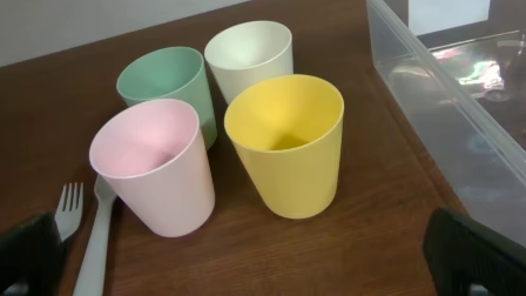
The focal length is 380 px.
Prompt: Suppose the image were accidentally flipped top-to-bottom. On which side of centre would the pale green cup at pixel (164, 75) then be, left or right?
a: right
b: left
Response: b

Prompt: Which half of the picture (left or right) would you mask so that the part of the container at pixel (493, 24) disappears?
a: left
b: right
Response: b

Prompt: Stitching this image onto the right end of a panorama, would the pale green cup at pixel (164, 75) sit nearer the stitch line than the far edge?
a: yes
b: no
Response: a

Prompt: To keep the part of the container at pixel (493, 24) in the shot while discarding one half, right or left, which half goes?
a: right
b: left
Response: b

